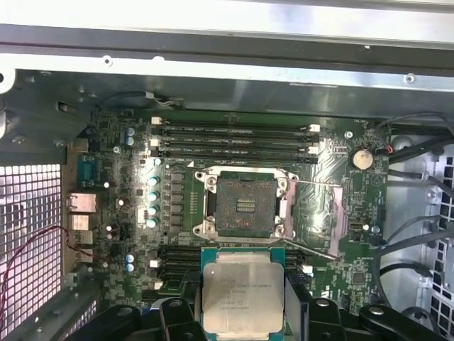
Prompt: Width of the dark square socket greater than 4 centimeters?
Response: yep

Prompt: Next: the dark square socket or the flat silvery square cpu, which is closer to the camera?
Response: flat silvery square cpu

